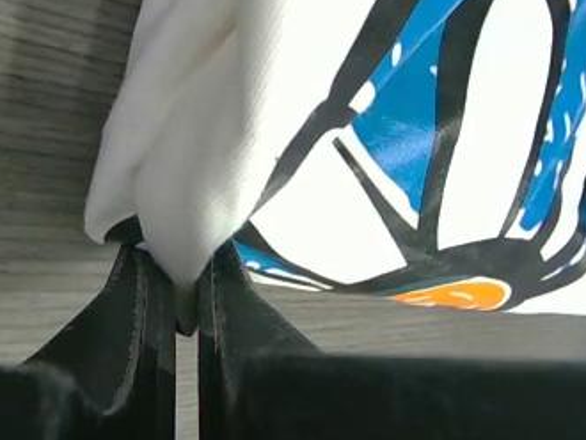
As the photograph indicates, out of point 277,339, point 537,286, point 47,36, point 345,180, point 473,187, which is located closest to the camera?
point 277,339

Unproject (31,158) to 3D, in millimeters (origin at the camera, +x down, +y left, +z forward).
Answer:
(-12, 50, 128)

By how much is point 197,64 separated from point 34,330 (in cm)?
7.3

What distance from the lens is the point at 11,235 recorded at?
0.435 feet

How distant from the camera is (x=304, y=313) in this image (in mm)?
211

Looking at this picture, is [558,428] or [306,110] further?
[306,110]

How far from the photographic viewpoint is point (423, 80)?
140 mm

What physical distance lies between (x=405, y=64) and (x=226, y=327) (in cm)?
6.7

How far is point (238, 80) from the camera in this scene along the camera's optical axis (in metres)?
0.11

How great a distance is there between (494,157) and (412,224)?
2.4cm

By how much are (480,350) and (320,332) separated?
4.45 inches

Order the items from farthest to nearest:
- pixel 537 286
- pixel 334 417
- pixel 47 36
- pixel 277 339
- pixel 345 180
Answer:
1. pixel 537 286
2. pixel 345 180
3. pixel 47 36
4. pixel 277 339
5. pixel 334 417

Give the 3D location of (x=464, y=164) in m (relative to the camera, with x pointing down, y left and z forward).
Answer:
(-0.013, -0.037, 0.160)

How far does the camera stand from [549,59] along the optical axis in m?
0.16

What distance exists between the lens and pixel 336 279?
0.526 ft

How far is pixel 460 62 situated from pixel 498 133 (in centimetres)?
2.5

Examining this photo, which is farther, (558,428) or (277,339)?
(277,339)

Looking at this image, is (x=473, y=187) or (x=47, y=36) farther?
(x=473, y=187)

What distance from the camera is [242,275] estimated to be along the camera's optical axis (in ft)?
0.38

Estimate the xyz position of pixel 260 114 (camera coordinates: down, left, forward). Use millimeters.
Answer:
(-17, 5, 108)

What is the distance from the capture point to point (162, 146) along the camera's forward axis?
11.7 cm

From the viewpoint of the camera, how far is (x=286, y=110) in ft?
0.37

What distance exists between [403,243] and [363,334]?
0.08 metres
